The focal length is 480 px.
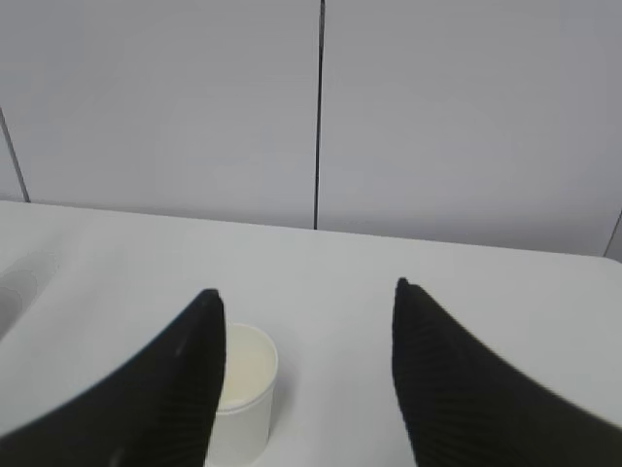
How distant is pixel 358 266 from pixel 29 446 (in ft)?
1.690

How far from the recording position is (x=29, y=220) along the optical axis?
637 millimetres

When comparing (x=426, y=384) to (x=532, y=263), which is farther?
(x=532, y=263)

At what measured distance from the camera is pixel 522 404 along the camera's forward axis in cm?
7.2

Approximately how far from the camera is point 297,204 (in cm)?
62.6

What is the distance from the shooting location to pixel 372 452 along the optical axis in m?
0.373

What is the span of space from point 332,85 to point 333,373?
30.9cm

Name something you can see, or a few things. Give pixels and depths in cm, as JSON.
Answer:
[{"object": "cup", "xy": [244, 388], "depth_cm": 37.8}]

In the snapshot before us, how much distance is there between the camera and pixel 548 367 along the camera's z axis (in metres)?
0.447

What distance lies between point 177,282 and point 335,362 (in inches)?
8.11

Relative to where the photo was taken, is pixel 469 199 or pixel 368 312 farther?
pixel 469 199

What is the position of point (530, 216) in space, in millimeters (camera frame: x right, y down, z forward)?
(275, 1, 609)

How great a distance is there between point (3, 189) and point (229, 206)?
0.329 meters

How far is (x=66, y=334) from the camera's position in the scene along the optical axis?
0.474 m

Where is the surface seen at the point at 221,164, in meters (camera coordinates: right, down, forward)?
(-0.118, -0.065, 0.612)

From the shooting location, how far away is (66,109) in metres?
0.599

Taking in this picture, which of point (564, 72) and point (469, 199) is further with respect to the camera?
point (469, 199)

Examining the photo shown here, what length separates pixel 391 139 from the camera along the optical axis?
1.867 ft
